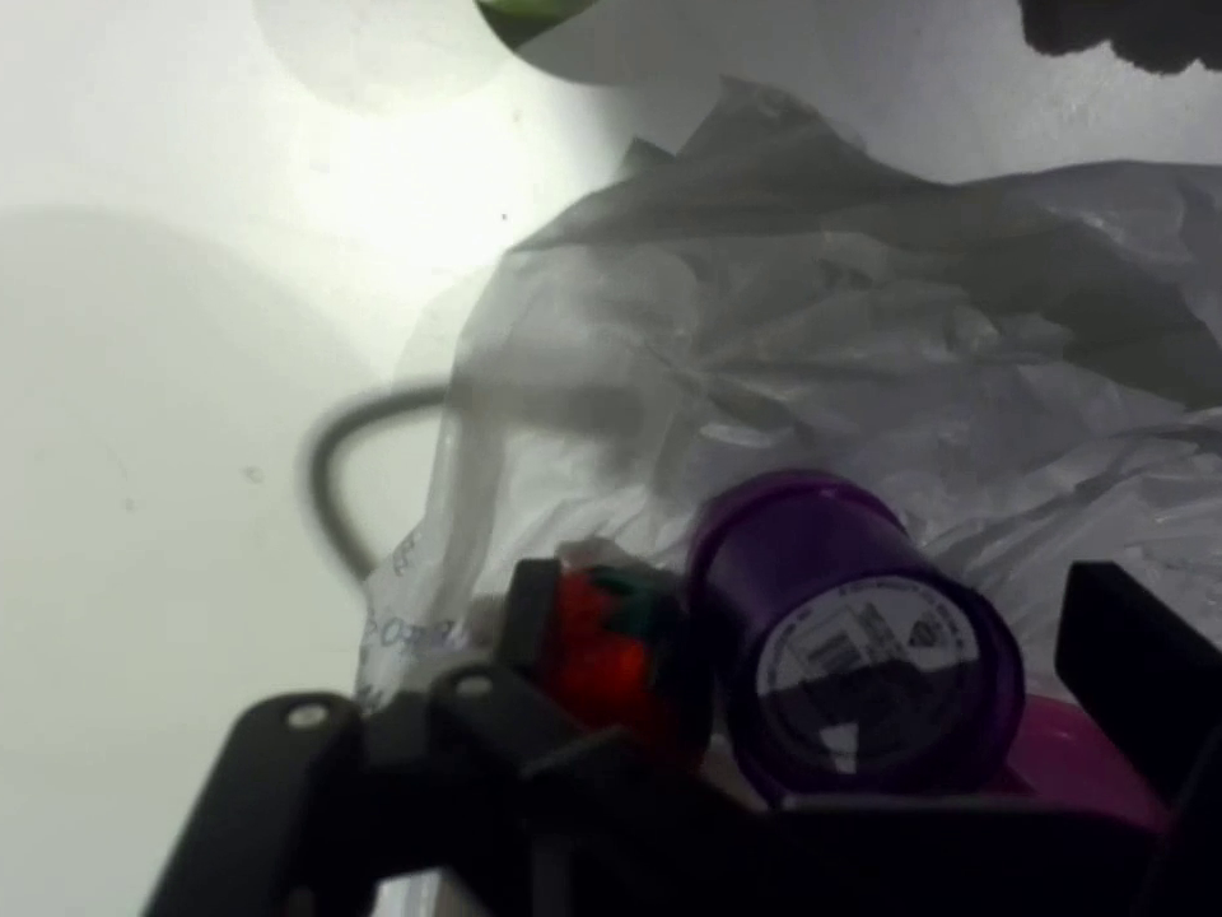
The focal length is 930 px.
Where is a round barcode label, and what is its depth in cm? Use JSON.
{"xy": [870, 657], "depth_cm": 14.7}
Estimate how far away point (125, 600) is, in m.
0.205
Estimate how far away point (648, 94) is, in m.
0.183
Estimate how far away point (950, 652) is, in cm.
14.7
